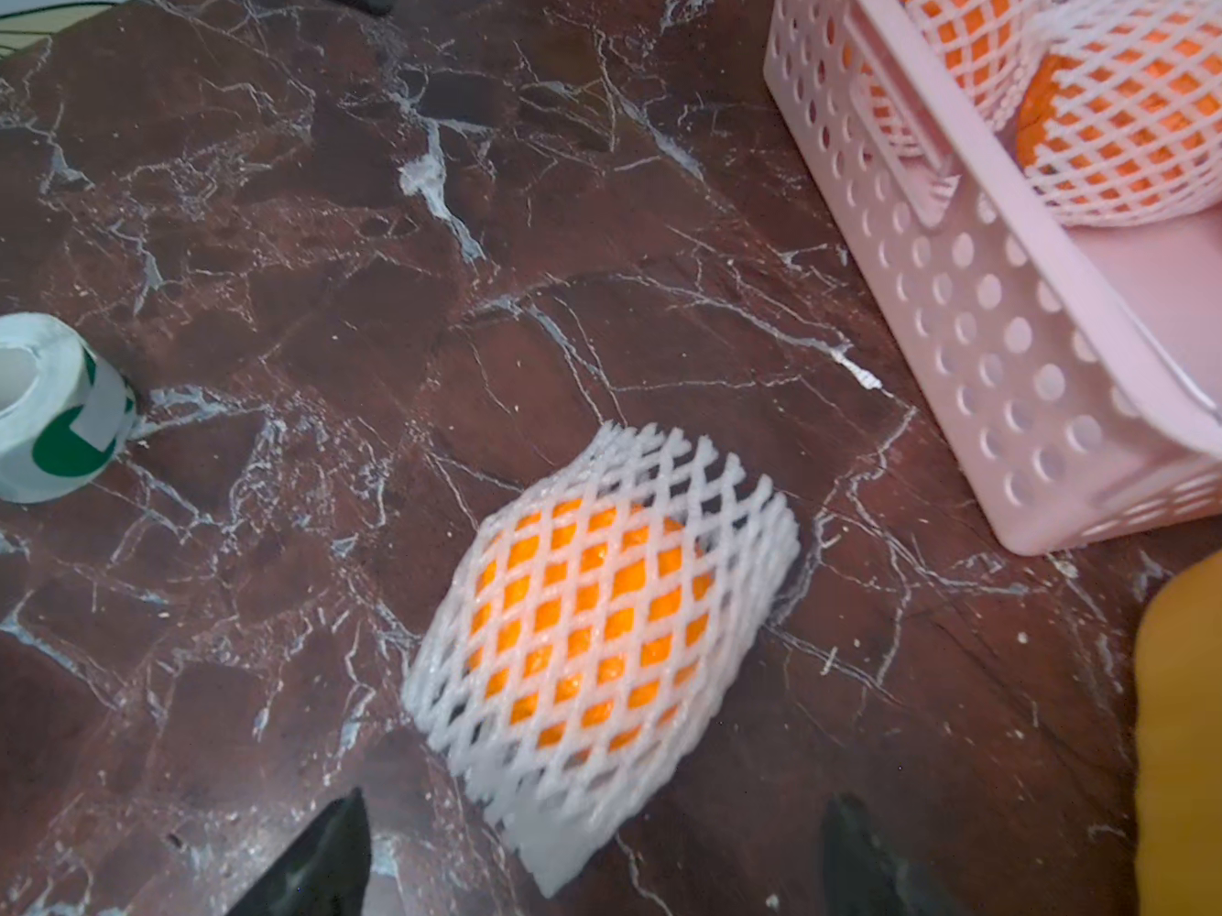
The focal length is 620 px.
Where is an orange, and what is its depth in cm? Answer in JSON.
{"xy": [601, 561], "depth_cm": 14.6}
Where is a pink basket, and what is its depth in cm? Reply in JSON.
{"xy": [1139, 386], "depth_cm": 12.2}
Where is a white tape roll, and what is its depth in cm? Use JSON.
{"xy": [15, 401], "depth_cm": 20.0}
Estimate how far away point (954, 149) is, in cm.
15.8
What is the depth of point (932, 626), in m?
0.186
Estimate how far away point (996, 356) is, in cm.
17.5
